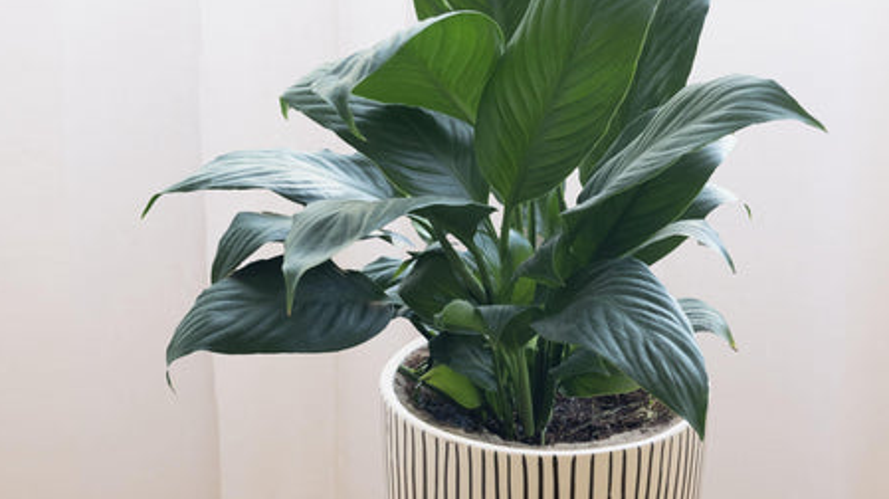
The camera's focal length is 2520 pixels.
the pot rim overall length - 13.1 cm
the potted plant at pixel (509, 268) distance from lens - 100.0 cm
